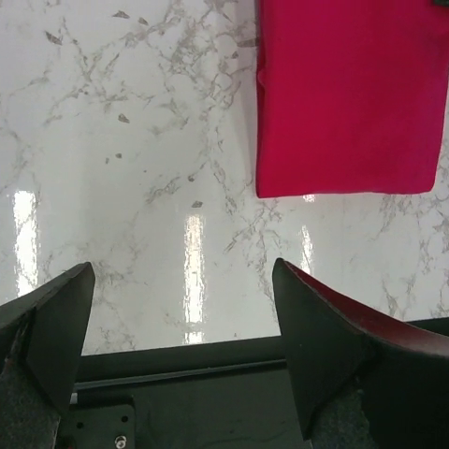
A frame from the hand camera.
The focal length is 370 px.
Prompt: In this wrist-cam shot, is the pink cloth @ (354, 72) on the left or the right side of the fingers?
Response: right

Prompt: Say the depth of the pink cloth @ (354, 72). [cm]
Response: 35.2 cm

